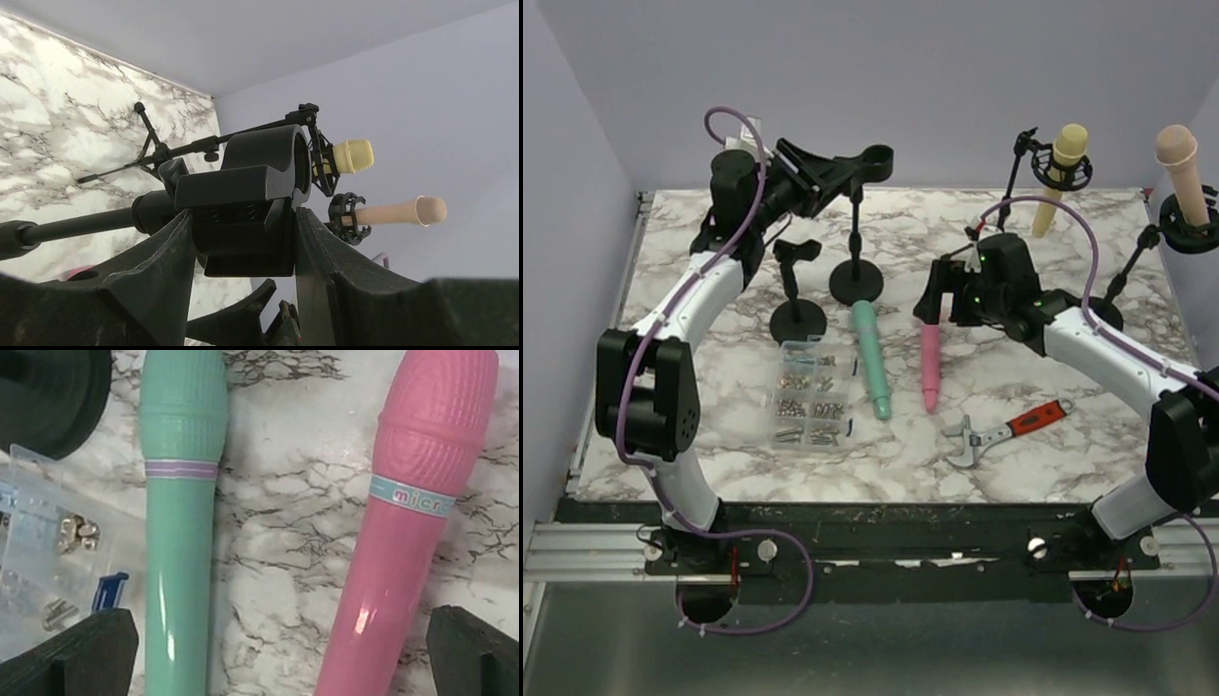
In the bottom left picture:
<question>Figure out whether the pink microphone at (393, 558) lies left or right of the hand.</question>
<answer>right</answer>
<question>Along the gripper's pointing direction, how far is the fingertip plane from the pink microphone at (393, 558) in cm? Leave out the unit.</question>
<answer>6.5</answer>
